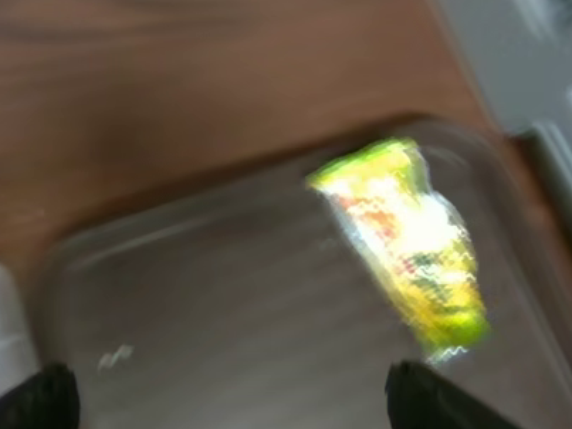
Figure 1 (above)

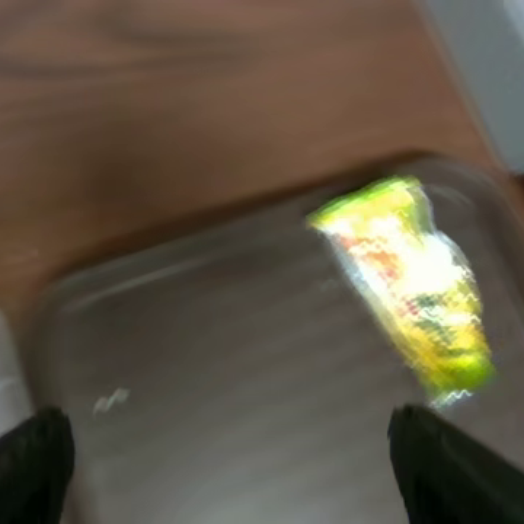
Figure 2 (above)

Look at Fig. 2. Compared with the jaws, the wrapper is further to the right in the image.
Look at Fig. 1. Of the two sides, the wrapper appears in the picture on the right.
